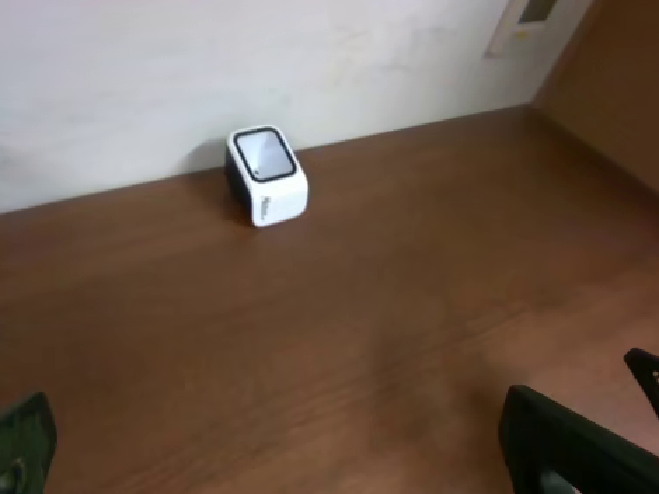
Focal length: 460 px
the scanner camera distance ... 62.0 cm
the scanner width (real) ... 10.5 cm
